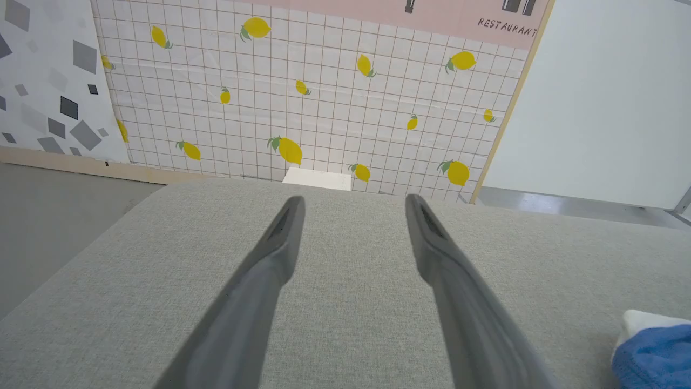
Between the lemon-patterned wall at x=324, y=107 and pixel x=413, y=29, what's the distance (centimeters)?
32.4

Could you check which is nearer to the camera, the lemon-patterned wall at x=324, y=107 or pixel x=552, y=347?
pixel x=552, y=347

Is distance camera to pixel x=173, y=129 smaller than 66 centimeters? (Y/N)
N

